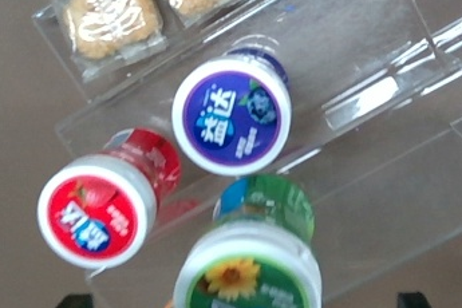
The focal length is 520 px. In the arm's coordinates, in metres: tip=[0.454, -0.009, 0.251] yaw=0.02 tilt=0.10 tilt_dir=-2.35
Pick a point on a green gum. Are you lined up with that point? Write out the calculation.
Green gum: at (248, 296)
Spot straight below the gripper: (262, 251)
Error right in the image ≈ -0.005 m
Error up in the image ≈ -0.016 m
Image right, in the arm's axes = (cos(yaw), sin(yaw)) = (cos(0.02), sin(0.02)) = (1.000, 0.020)
Image up, in the arm's axes = (-sin(yaw), cos(yaw)) = (-0.020, 1.000)
Move = error right × image right + error up × image up = -0.005 × (1.000, 0.020) + (-0.016) × (-0.020, 1.000) = (-0.005, -0.016) m
Target = tip + move = (0.454, -0.009) + (-0.005, -0.016) = (0.449, -0.025) m
Length of the move = √((-0.005)² + (-0.016)²) = 0.017 m
Lined up (within 0.02 m)? 0.017 < 0.02, so yes
